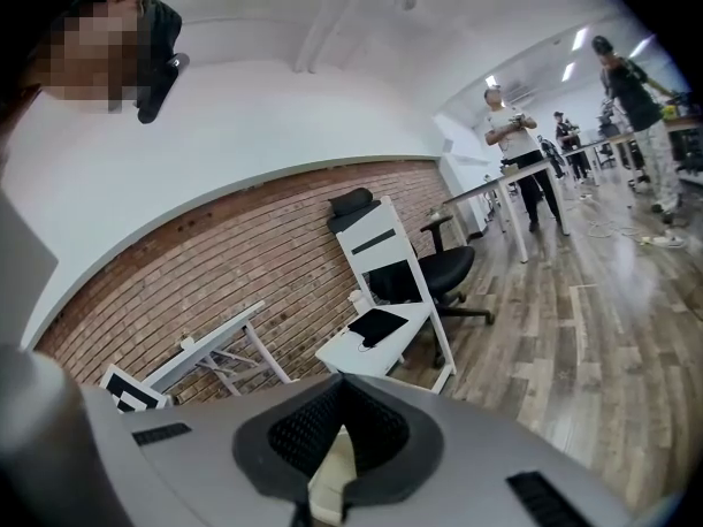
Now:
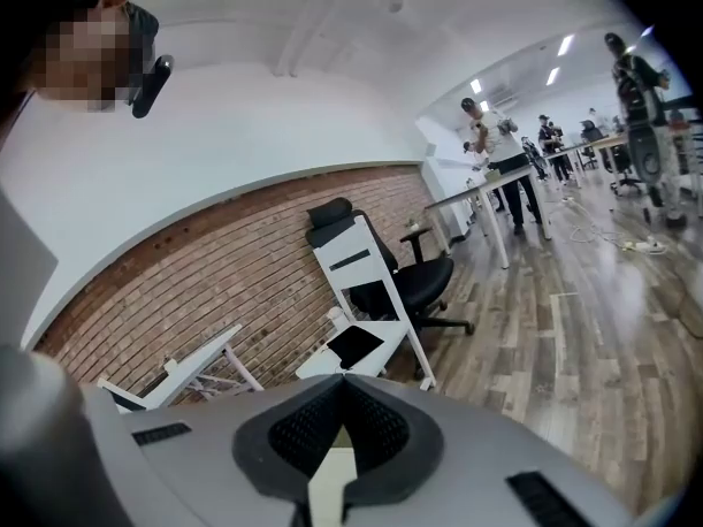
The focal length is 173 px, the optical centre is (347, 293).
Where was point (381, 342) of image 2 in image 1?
[405, 321]
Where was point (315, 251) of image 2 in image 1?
[337, 235]
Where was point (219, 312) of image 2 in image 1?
[239, 294]
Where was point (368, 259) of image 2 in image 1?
[392, 240]
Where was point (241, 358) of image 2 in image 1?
[260, 339]
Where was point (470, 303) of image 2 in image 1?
[489, 295]
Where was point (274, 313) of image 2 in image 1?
[294, 298]
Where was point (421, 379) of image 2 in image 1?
[441, 366]
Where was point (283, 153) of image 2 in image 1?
[305, 144]
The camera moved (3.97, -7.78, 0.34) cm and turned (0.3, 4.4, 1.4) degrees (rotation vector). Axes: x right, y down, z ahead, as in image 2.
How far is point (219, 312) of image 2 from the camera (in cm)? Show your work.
Match in image 1: (239, 294)
Lens distortion: too large to triangulate
Depth: about 83.0 cm
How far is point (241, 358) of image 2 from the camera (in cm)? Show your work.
Match in image 1: (260, 339)
Lens distortion: too large to triangulate
Depth: about 86.4 cm
